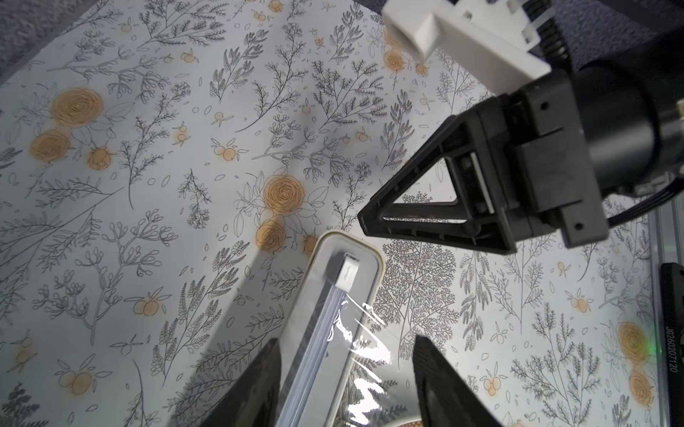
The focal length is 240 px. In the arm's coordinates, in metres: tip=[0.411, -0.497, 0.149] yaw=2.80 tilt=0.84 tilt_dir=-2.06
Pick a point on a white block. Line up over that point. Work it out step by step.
White block: pixel (469, 37)
Going straight down, the gripper lands at: (322, 326)
Offset right in the image ≈ 0.055 m
Offset up in the image ≈ 0.127 m
Image right, in the arm's axes = (cos(yaw), sin(yaw)) = (cos(2.80), sin(2.80)) = (-0.942, 0.335)
Image up, in the arm's axes = (-sin(yaw), cos(yaw)) = (-0.335, -0.942)
Move = offset right × image right + offset up × image up = 0.055 × (-0.942, 0.335) + 0.127 × (-0.335, -0.942) = (-0.094, -0.101) m
Target = tip + move = (0.411, -0.497) + (-0.094, -0.101) = (0.317, -0.598) m
Distance to move = √((-0.094)² + (-0.101)²) = 0.138 m
Lined up to begin with (within 0.02 m)? 0.138 ≥ 0.02, so no
